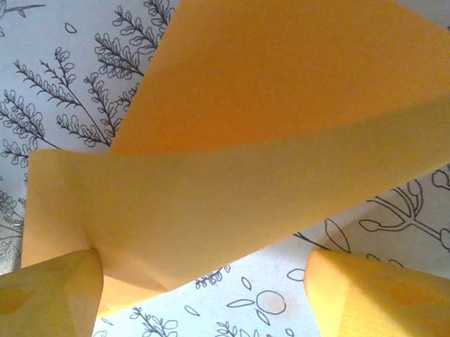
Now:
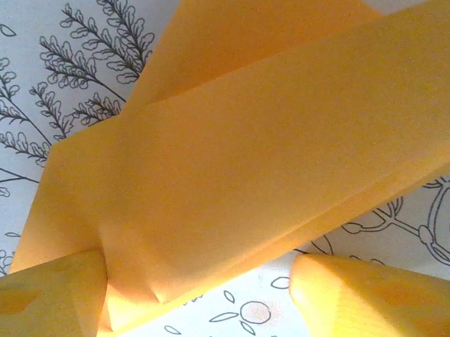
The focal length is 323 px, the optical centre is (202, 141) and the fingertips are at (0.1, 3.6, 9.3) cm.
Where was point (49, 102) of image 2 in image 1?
[98, 90]
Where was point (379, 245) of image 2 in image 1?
[398, 245]
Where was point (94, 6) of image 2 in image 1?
[141, 7]
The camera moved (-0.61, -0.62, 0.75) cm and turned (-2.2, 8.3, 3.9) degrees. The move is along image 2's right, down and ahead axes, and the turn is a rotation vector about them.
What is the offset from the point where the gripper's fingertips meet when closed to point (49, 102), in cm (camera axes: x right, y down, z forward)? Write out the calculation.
Match in image 1: (98, 90)
Lens distortion: small
Corrected for the turn = (98, 90) rotated by (2.2, -8.3, -3.9) degrees = (39, 83)
Shift in y = 83 - 102 = -19 px
Pixels from centre = 83 - 141 = -58 px
Depth = (focal length * move down - pixels from centre * move ahead) / shift = (323 * (-0.62) - (-58) * 0.75) / (-19) = (-200.26 - (-43.5)) / (-19) = -156.76 / (-19) = 8.3 cm
Right of the camera = (x - centre x) * depth / focal length = (49 - 202) * 8.3 / 323 = -3.9 cm
Down from the camera = (y - centre y) * depth / focal length = (102 - 141) * 8.3 / 323 = -1.0 cm
From the fingertips = (right, down, depth) - fingertips = (-3.9, -1.0, 8.3) - (0.1, 3.6, 9.3) = (-4.0, -4.6, -1.0) cm
Between the fingers? no
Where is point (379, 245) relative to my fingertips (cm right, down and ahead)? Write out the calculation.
Match in image 1: (398, 245)
Lens distortion: small
Corrected for the turn = (398, 245) rotated by (2.2, -8.3, -3.9) degrees = (343, 214)
Shift in x = 343 - 379 = -36 px
Pixels from centre = 343 - 202 = 141 px
Depth = (focal length * move right - pixels from centre * move ahead) / shift = (323 * (-0.61) - 141 * 0.75) / (-36) = (-197.03 - 105.75) / (-36) = -302.78 / (-36) = 8.4 cm
Right of the camera = (x - centre x) * depth / focal length = (379 - 202) * 8.4 / 323 = 4.6 cm
Down from the camera = (y - centre y) * depth / focal length = (245 - 141) * 8.4 / 323 = 2.7 cm
From the fingertips = (right, down, depth) - fingertips = (4.6, 2.7, 8.4) - (0.1, 3.6, 9.3) = (4.5, -0.9, -0.9) cm
Between the fingers? maybe
